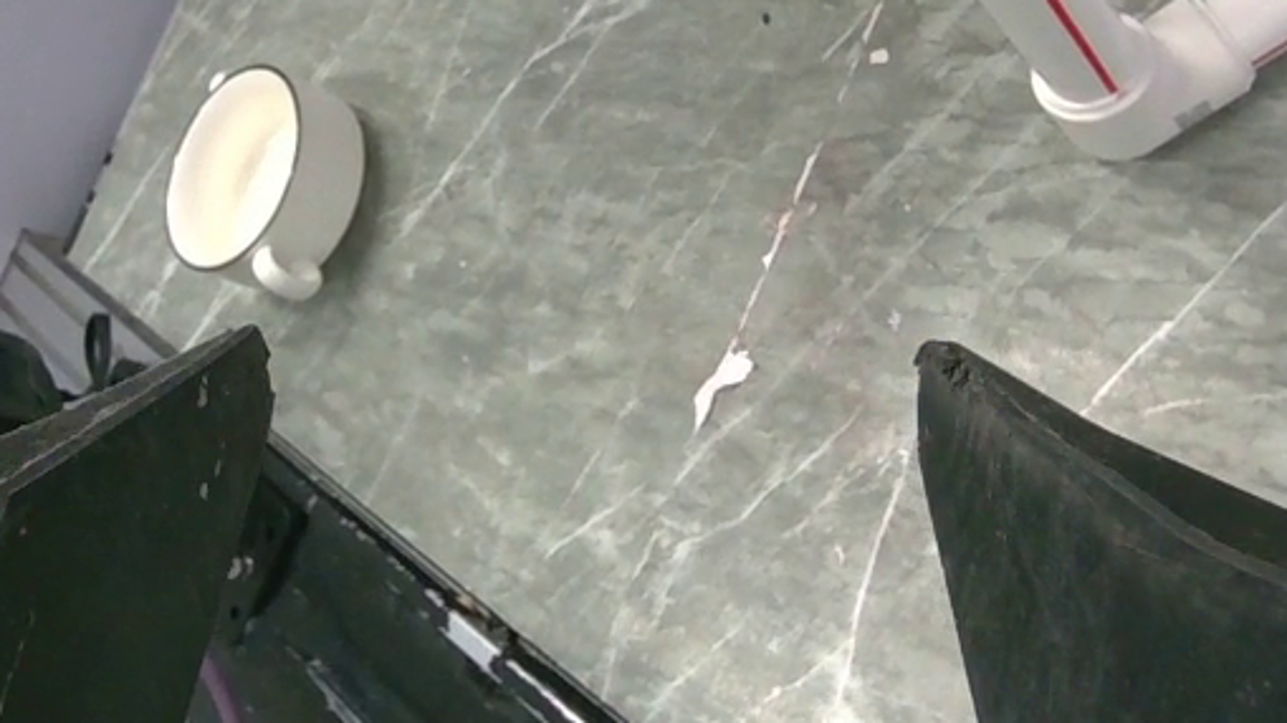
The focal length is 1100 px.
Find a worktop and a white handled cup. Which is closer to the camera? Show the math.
Worktop: pixel (901, 254), depth ≈ 37.5 cm
White handled cup: pixel (264, 165), depth ≈ 54.5 cm
Comparison: 37.5 < 54.5
Answer: worktop
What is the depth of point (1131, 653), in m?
0.08
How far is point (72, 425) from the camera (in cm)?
10.8
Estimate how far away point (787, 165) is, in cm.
41.3
